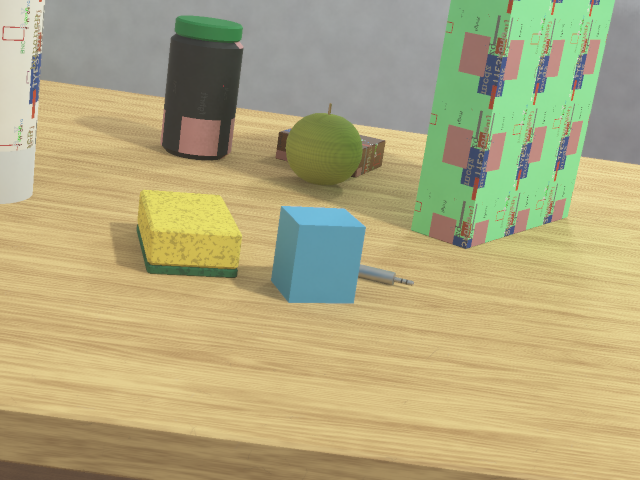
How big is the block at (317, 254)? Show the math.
Real size ≈ 6.3 cm
Edges: (311, 302), (324, 208)
Size in pixels = √((324 - 311)² + (302 - 208)²) = 95 px
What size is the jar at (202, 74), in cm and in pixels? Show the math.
Real size ≈ 13.0 cm
Edges: (194, 159), (209, 18)
Size in pixels = √((209 - 194)² + (159 - 18)²) = 142 px
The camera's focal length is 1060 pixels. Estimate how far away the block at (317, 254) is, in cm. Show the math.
Depth = focal length × real size / size in pixels = 1060 × 6.3 / 95 = 70.3 cm
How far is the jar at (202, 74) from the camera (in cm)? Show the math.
Depth = focal length × real size / size in pixels = 1060 × 13.0 / 142 = 97.0 cm
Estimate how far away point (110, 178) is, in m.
0.894
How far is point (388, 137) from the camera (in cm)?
123.4
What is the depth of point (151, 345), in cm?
58.1
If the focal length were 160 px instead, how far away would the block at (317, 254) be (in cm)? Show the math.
Depth = focal length × real size / size in pixels = 160 × 6.3 / 95 = 10.6 cm
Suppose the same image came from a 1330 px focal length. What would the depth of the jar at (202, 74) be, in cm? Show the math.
Depth = focal length × real size / size in pixels = 1330 × 13.0 / 142 = 121.8 cm
